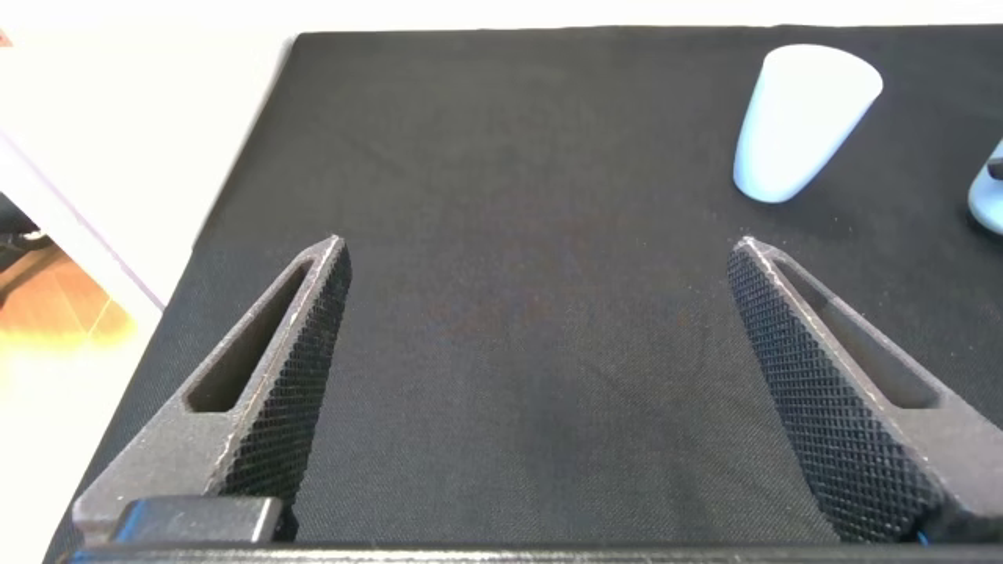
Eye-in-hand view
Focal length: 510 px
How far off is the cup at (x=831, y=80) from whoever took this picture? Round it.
about 0.38 m
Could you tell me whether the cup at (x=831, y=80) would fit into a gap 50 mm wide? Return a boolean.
false
